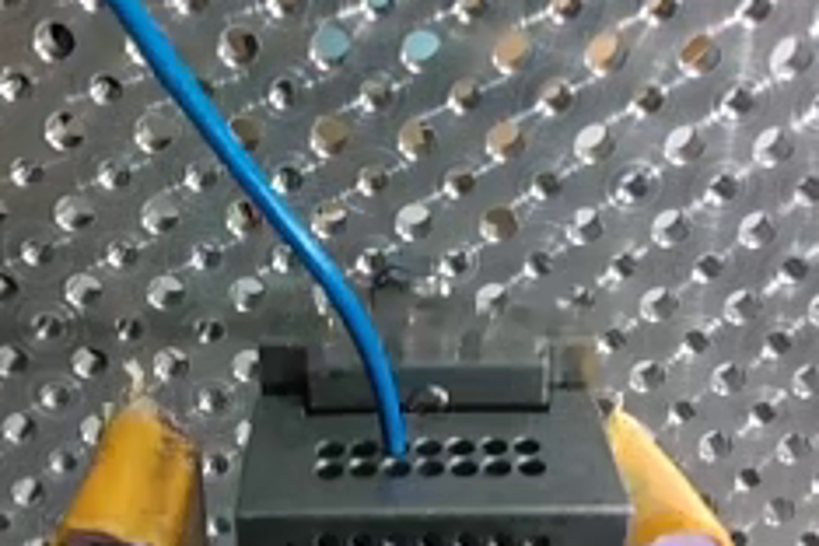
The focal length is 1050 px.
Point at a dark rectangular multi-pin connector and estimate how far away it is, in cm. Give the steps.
Location: (502, 488)
Opposite edges: (250, 451), (611, 455)
Span in pixels = √((611 - 250)² + (455 - 451)²) = 361 px
Actual span ≈ 4.1 cm
Depth = focal length · actual span / span in pixels = 1050 · 4.1 / 361 = 11.9 cm
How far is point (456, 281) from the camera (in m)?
0.255
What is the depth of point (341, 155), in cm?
24.2
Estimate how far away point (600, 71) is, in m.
0.232
